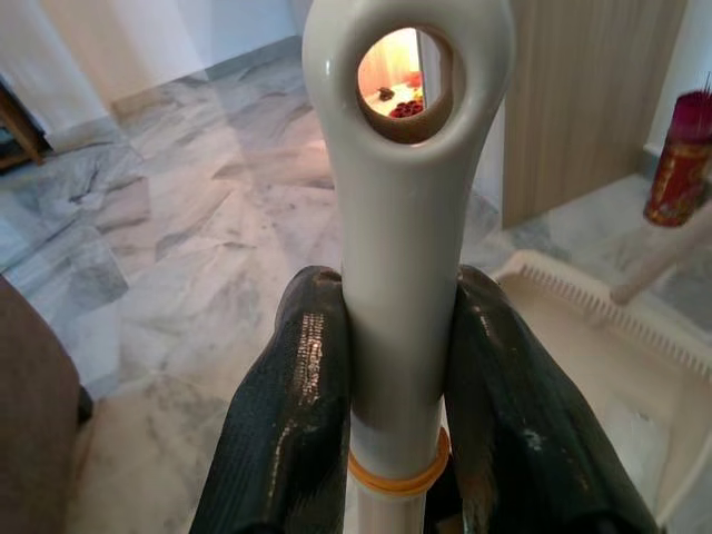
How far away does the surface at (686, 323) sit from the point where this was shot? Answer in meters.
Maybe 0.874 m.
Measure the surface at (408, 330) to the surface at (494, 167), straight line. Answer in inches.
About 40.9 in apart.
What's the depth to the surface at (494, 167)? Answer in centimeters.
Close to 104.2 cm.
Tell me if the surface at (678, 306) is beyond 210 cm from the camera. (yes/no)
no
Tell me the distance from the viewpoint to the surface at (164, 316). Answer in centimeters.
That's 118.5 cm.
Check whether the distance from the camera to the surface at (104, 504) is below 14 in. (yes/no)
no
